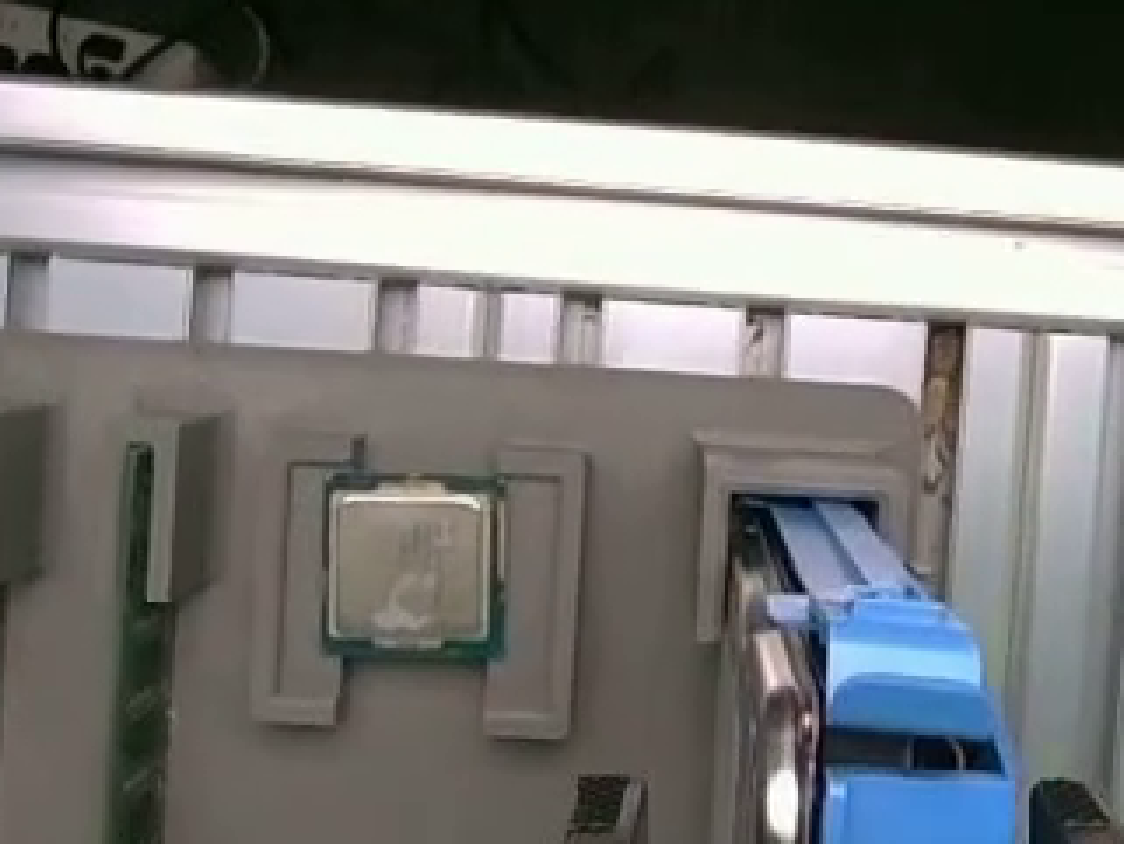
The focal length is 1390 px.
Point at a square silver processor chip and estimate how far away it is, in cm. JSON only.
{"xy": [411, 537], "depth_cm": 27.8}
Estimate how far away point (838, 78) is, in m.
1.135
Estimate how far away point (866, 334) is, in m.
0.303
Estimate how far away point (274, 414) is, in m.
0.287
